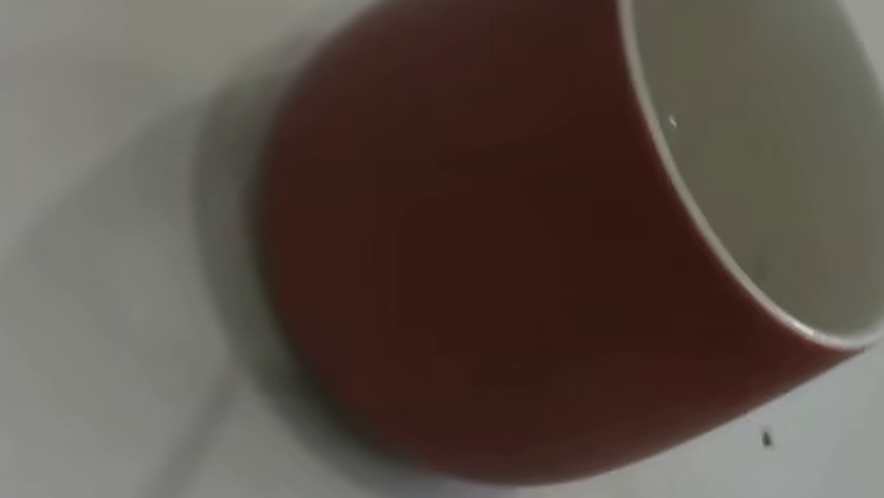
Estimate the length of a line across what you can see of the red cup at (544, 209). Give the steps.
Real span ≈ 11.4 cm
Endpoints: (286, 329), (867, 61)
Span in pixels = sqrt((867 - 286)^2 + (329 - 61)^2) = 640 px
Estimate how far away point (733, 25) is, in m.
0.269
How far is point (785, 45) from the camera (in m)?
0.270
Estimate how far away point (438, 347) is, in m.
0.241
